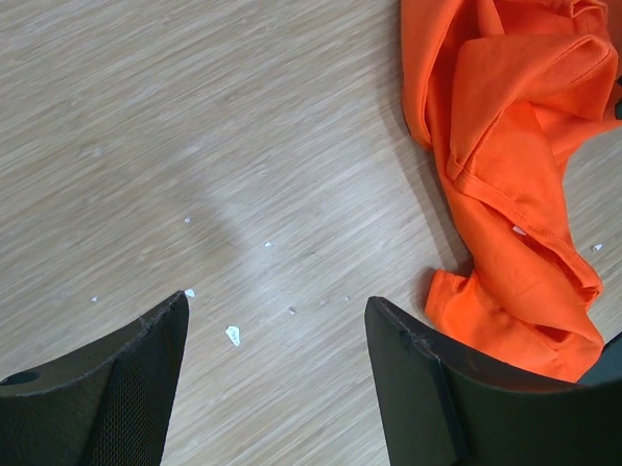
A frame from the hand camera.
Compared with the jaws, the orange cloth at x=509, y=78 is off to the right.
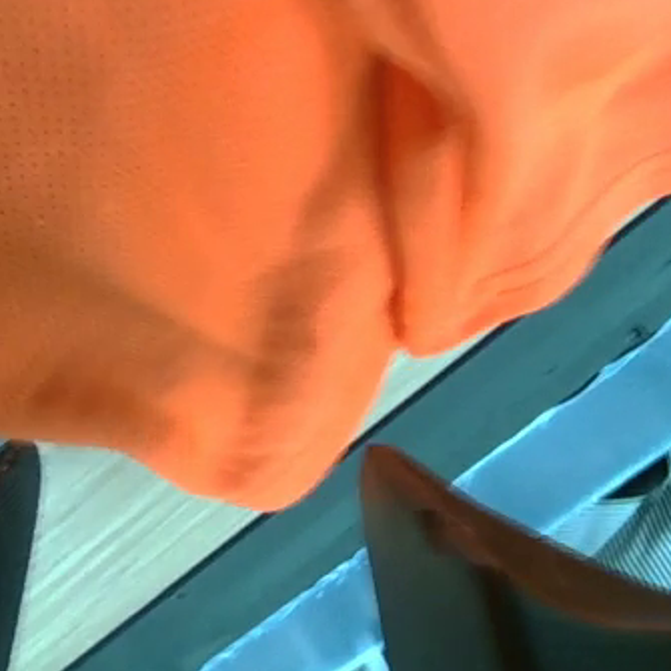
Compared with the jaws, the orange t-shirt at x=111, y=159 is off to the left.
